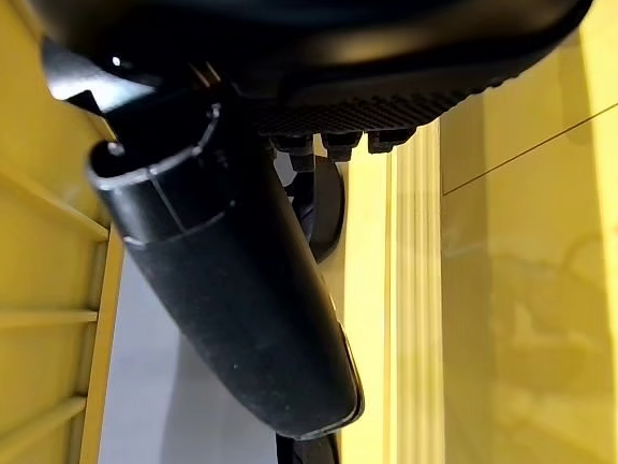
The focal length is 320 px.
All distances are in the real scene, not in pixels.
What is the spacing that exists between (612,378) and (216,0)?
0.551 meters

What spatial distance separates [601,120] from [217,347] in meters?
0.609

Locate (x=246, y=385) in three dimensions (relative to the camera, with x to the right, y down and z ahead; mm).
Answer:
(-15, 35, 73)

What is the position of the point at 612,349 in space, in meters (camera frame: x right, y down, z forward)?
(0.373, 0.145, 0.393)

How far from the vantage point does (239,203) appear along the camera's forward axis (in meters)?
0.057

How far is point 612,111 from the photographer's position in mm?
452

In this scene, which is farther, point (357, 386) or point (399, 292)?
point (399, 292)

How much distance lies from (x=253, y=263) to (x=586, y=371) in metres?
0.548

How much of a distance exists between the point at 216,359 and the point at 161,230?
0.106ft

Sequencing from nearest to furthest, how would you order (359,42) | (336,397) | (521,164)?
1. (359,42)
2. (336,397)
3. (521,164)

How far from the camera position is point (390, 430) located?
0.808 feet

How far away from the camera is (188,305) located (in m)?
0.062

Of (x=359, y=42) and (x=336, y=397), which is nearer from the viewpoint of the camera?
(x=359, y=42)

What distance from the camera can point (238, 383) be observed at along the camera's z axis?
73 millimetres

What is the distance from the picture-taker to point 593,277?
0.433 m

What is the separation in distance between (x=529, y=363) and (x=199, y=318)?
23.93 inches

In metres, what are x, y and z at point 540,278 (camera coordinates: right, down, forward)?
(0.364, 0.074, 0.513)

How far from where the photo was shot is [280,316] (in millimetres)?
66

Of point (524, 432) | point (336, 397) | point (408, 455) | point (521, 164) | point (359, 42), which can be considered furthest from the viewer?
point (521, 164)

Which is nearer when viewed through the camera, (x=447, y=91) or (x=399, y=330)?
(x=447, y=91)

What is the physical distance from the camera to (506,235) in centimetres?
59.5

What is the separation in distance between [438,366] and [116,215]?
0.272m

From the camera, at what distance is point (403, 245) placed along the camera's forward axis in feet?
0.938
